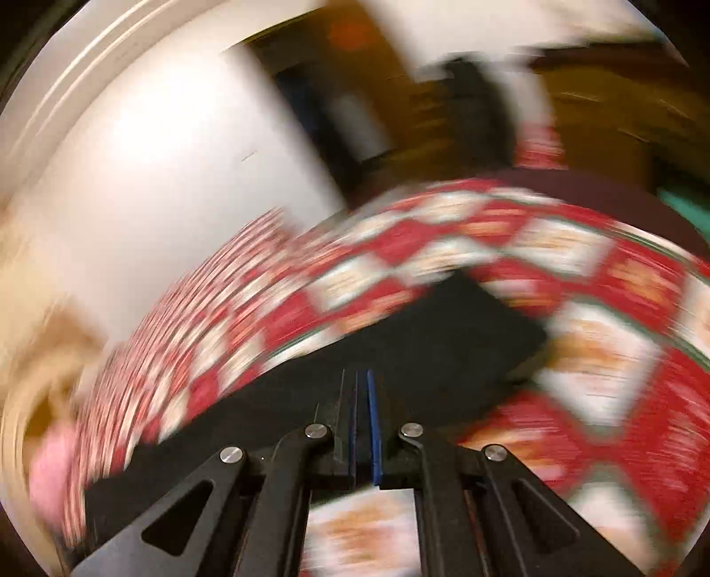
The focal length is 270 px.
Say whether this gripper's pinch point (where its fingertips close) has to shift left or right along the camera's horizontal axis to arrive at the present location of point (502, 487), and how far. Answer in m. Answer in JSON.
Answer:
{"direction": "right", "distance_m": 0.035}

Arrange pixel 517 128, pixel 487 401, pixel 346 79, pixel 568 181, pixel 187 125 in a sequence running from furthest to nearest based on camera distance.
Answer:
1. pixel 346 79
2. pixel 187 125
3. pixel 517 128
4. pixel 568 181
5. pixel 487 401

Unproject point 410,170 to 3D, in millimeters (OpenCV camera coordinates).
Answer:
(343, -879, 1603)

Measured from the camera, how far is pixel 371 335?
0.863 ft

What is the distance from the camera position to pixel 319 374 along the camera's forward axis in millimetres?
258

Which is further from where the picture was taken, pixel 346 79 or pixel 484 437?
pixel 346 79

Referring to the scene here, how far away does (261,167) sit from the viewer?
6.700 ft

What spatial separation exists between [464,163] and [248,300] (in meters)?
1.609

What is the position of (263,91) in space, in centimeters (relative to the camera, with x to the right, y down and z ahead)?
(-82.8, -187.1, 173.4)

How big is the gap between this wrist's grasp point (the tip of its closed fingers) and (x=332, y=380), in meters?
0.123

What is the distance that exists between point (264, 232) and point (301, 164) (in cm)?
155.4

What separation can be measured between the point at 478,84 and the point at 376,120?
4.366ft

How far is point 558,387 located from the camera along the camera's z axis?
0.466 ft

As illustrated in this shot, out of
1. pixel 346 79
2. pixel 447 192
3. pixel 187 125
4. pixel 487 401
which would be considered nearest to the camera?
pixel 487 401

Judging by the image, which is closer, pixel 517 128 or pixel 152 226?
pixel 517 128

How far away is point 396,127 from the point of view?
1929 mm

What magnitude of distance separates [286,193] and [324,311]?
2.207 m

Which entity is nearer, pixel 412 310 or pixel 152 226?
pixel 412 310

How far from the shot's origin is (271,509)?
46 mm

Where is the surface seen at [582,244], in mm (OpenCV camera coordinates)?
(231, -63, 205)

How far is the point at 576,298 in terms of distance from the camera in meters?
0.176

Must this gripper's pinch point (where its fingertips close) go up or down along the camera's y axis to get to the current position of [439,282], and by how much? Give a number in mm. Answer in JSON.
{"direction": "up", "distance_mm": 60}

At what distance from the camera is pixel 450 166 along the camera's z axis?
1649 mm

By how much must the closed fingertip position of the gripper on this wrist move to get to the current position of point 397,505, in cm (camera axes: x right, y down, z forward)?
(2.5, 9.4, 1.3)

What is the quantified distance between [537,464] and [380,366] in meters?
0.150

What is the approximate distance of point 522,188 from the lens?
1.074 feet

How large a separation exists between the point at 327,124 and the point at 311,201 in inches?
78.97
